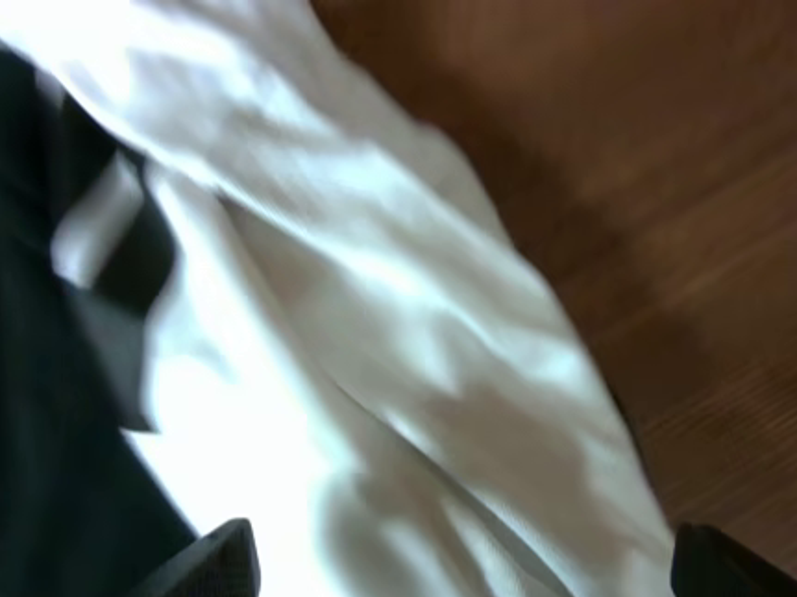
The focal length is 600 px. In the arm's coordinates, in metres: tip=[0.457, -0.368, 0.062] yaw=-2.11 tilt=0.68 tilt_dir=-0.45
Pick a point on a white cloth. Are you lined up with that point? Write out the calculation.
White cloth: at (383, 414)
Where the gripper would land if lowered straight down: (487, 538)
Error right in the image ≈ -0.020 m
Error up in the image ≈ 0.024 m
Image right, in the arm's axes = (cos(yaw), sin(yaw)) = (cos(-2.11), sin(-2.11)) = (-0.513, -0.858)
Image up, in the arm's axes = (-sin(yaw), cos(yaw)) = (0.858, -0.513)
Move = error right * image right + error up * image up = -0.020 * (-0.513, -0.858) + 0.024 * (0.858, -0.513) = (0.031, 0.005) m
New position = tip + move = (0.457, -0.368) + (0.031, 0.005) = (0.488, -0.363) m
Length of the move = sqrt(0.031^2 + 0.005^2) = 0.031 m
Lined up (within 0.02 m)? 0.031 >= 0.02, so no
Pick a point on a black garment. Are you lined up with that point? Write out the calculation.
Black garment: at (71, 525)
Where the gripper would land if lowered straight down: (487, 538)
Error right in the image ≈ -0.113 m
Error up in the image ≈ -0.001 m
Image right, in the arm's axes = (cos(yaw), sin(yaw)) = (cos(-2.11), sin(-2.11)) = (-0.513, -0.858)
Image up, in the arm's axes = (-sin(yaw), cos(yaw)) = (0.858, -0.513)
Move = error right * image right + error up * image up = -0.113 * (-0.513, -0.858) + (-0.001) * (0.858, -0.513) = (0.057, 0.097) m
New position = tip + move = (0.457, -0.368) + (0.057, 0.097) = (0.514, -0.271) m
Length of the move = sqrt(0.057^2 + 0.097^2) = 0.113 m
Lined up (within 0.02 m)? 0.113 >= 0.02, so no
